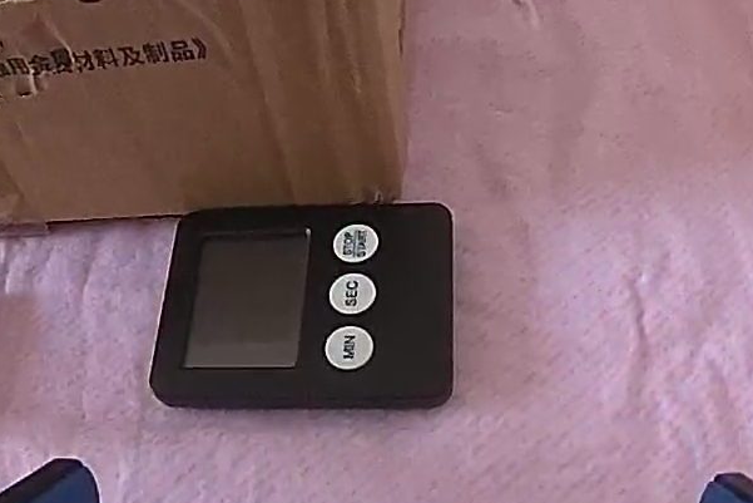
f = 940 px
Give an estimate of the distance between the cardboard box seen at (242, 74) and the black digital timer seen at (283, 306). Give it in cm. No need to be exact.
Roughly 5 centimetres.
